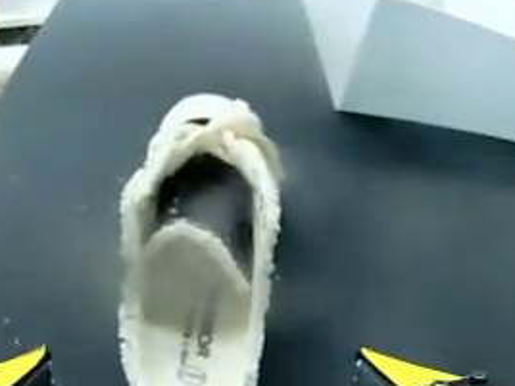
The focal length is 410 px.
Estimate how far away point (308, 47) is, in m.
0.47
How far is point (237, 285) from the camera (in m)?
0.24
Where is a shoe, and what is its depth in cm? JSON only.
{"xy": [198, 206], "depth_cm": 24.0}
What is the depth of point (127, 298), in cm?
21.3
